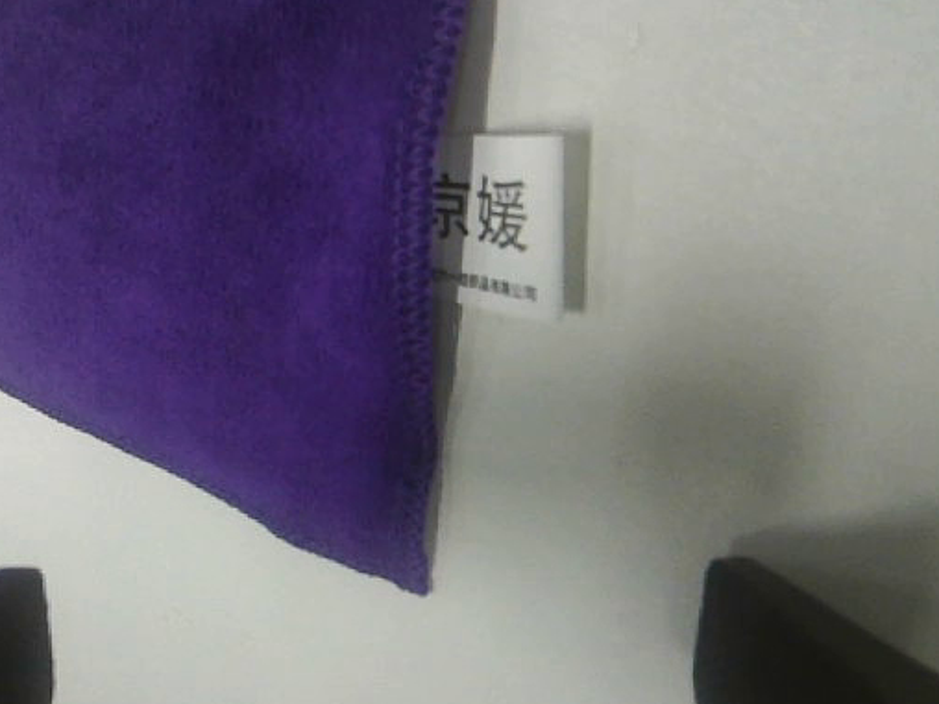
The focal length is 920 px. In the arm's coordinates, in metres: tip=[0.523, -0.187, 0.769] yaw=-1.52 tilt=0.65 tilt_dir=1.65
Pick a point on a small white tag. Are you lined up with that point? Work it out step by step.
Small white tag: at (507, 220)
Spot straight below the gripper: (483, 540)
Gap right in the picture ≈ 0.001 m
Gap up in the picture ≈ 0.050 m
Picture right, in the arm's axes = (cos(yaw), sin(yaw)) = (cos(-1.52), sin(-1.52)) = (0.051, -0.999)
Picture up, in the arm's axes = (-sin(yaw), cos(yaw)) = (0.999, 0.051)
Move = gap right · picture right + gap up · picture up = 0.001 · (0.051, -0.999) + 0.050 · (0.999, 0.051) = (0.050, 0.002) m
New position = tip + move = (0.523, -0.187) + (0.050, 0.002) = (0.573, -0.185) m
Distance to move = √(0.050² + 0.002²) = 0.050 m
Lined up (within 0.02 m)? 0.050 ≥ 0.02, so no
